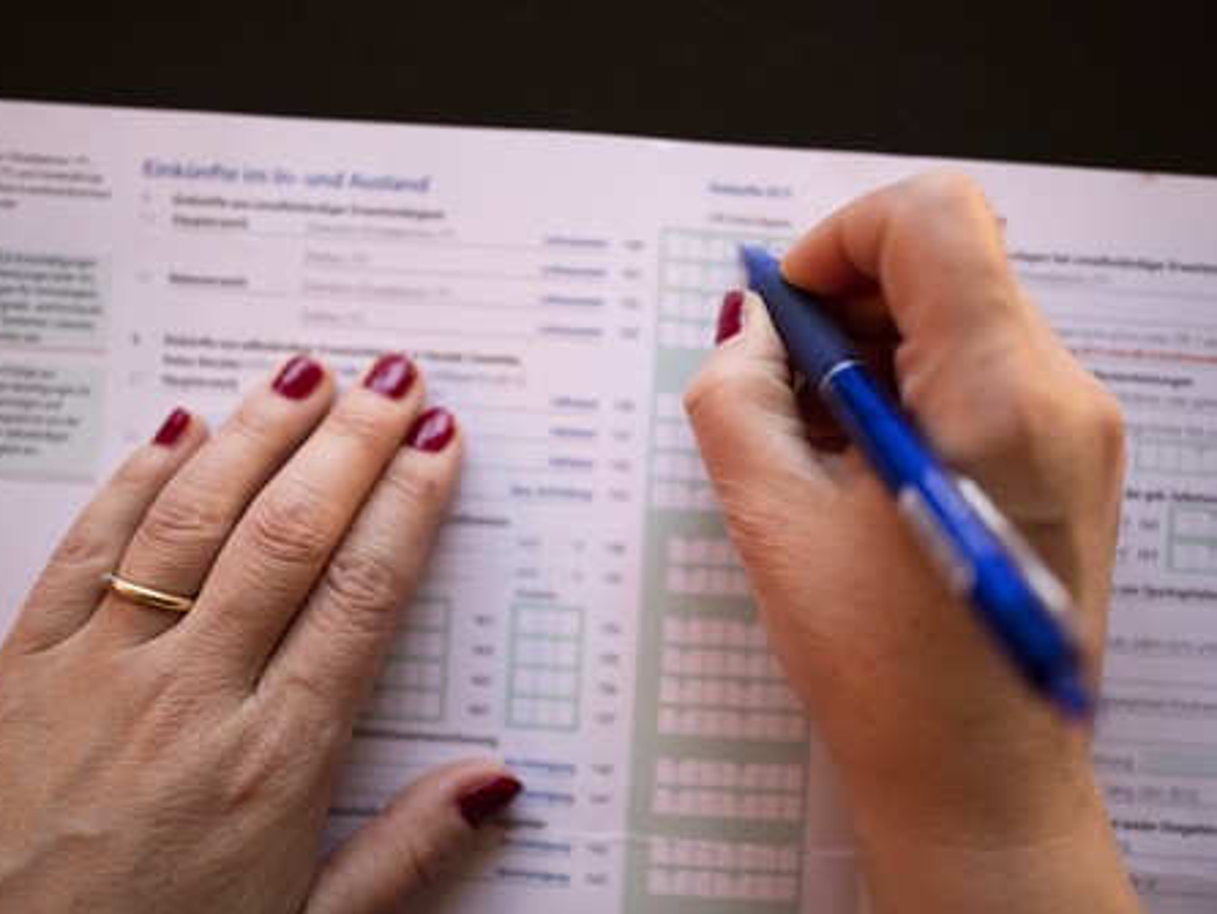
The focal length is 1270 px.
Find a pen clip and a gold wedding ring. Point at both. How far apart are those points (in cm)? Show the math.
Pen clip: pixel (1021, 555), depth: about 22.5 cm
Gold wedding ring: pixel (145, 593), depth: about 30.2 cm
Gap across the image: about 18.2 cm
Depth gap = 30.2 - 22.5 = 7.7 cm
Straight-line distance = sqrt(gap across the image^2 + depth gap^2) = sqrt(18.2^2 + 7.7^2) = 19.8 cm
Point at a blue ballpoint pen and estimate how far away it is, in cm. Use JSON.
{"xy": [934, 497], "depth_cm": 23.5}
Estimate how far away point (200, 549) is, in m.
0.305
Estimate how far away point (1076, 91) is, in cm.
33.0
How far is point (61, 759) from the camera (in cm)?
29.2
